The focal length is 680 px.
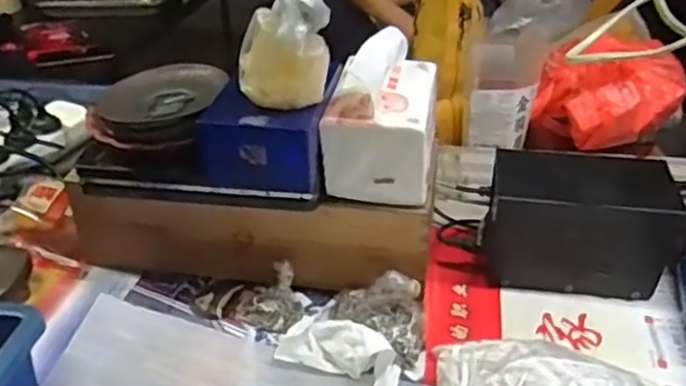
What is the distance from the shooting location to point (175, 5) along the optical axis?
1.946 metres

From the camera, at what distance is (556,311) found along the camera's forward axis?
62.2 centimetres

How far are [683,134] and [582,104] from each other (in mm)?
1014

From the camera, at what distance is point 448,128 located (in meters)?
0.991

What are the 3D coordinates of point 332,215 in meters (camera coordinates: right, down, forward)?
(-0.010, 0.019, 0.602)

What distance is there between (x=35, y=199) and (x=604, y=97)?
65.8 cm

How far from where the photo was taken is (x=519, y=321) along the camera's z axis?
2.010 feet

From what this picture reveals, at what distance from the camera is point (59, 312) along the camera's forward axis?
24.94 inches

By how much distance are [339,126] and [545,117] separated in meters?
0.454

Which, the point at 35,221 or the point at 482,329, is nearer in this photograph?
the point at 482,329

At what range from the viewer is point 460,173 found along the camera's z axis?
32.74 inches

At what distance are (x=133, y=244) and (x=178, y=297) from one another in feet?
0.254

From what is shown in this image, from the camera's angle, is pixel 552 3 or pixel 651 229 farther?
pixel 552 3

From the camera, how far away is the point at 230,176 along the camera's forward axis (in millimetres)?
579

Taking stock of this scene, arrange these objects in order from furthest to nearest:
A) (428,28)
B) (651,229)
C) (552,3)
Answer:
1. (552,3)
2. (428,28)
3. (651,229)

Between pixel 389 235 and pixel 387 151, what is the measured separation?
0.082m

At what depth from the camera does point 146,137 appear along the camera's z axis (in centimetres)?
60.1

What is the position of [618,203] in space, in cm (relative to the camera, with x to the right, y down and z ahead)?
(24.6, 0.9, 60.0)

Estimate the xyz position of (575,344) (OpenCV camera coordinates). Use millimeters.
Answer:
(204, 132, 593)

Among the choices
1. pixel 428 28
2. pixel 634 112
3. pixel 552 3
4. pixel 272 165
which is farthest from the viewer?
pixel 552 3

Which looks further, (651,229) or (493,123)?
(493,123)

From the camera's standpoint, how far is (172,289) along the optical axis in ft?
2.164

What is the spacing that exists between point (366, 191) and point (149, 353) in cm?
22.4
